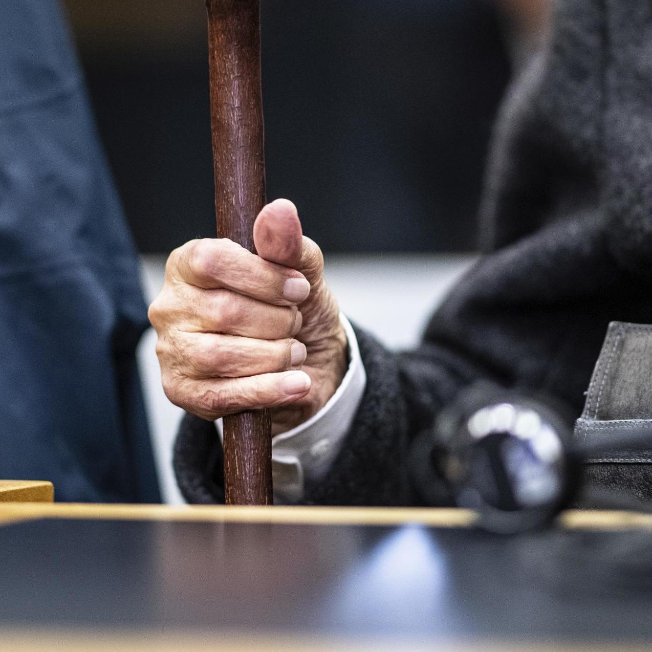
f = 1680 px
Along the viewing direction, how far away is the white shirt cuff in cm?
82.0
